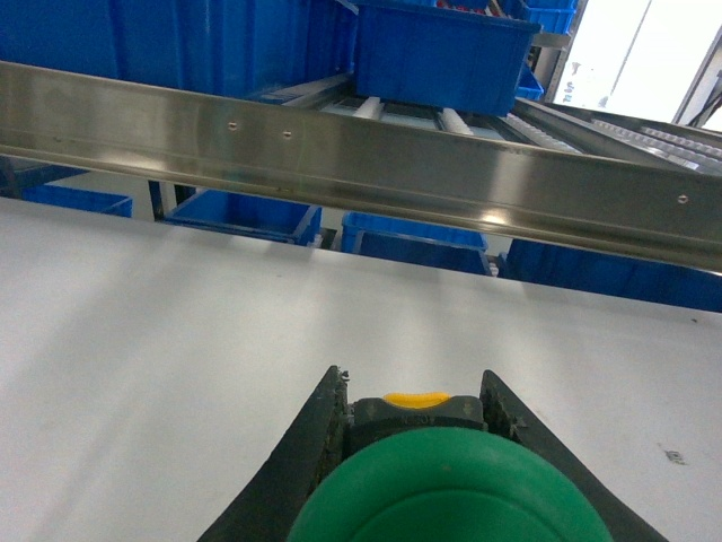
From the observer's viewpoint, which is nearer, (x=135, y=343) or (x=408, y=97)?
(x=135, y=343)

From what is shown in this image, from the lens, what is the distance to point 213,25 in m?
0.448

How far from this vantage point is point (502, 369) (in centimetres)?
44.9

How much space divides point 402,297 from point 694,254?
31.8 centimetres

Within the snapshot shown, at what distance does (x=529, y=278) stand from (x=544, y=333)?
45.9cm

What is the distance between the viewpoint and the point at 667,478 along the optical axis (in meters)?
0.375

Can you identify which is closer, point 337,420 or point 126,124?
point 337,420

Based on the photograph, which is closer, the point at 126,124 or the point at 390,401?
the point at 390,401

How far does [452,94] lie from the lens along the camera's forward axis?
0.896 meters

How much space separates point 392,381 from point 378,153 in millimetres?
225

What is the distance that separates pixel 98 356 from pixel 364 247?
0.830 metres

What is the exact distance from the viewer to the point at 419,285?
1.777 feet

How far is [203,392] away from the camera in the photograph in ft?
1.248

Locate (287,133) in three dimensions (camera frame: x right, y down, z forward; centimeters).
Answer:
(-8.2, -15.1, 46.1)

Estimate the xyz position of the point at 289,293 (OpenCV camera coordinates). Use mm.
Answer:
(-86, 11, 499)

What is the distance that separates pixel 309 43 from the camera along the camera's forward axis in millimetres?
796

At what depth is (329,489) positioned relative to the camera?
0.078 meters
